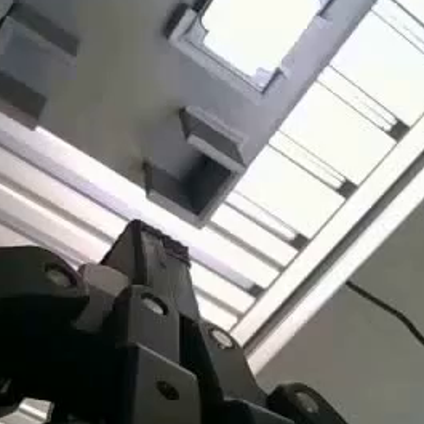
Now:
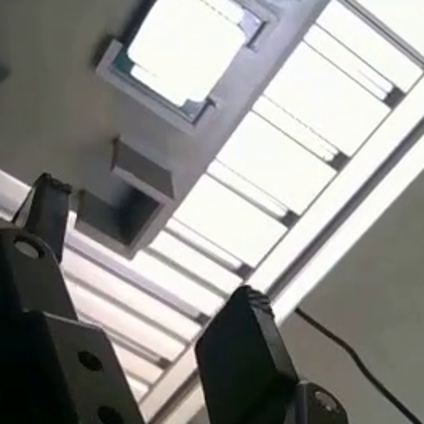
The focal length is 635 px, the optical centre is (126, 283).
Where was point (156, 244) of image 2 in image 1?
[216, 216]
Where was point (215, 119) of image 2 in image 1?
[282, 88]
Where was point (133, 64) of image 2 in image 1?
[206, 33]
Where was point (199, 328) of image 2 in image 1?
[251, 301]
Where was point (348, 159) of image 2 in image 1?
[407, 129]
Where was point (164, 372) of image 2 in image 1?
hidden
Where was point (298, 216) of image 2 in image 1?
[356, 187]
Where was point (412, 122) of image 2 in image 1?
out of view
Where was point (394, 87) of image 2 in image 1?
out of view
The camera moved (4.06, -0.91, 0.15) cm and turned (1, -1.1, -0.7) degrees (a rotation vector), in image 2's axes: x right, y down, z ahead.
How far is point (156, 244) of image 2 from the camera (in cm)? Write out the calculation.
In image 1: (216, 216)
Lens distortion: small
Corrected for the turn = (216, 216) rotated by (-1, 1.1, 0.7) degrees = (229, 228)
Disparity in x = 229 - 156 = 73 px
Pixels from centre = 229 - 126 = 103 px
Depth = (focal length · move right - pixels from centre · move ahead) / disparity = (635 · 4.06 - 103 · 0.15) / 73 = (2578.1 - 15.45) / 73 = 2562.65 / 73 = 35.1 cm
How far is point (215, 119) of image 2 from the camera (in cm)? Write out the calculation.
In image 1: (282, 88)
Lens distortion: small
Corrected for the turn = (282, 88) rotated by (-1, 1.1, 0.7) degrees = (296, 101)
Disparity in x = 296 - 215 = 81 px
Pixels from centre = 296 - 126 = 170 px
Depth = (focal length · move right - pixels from centre · move ahead) / disparity = (635 · 4.06 - 170 · 0.15) / 81 = (2578.1 - 25.5) / 81 = 2552.6 / 81 = 31.5 cm
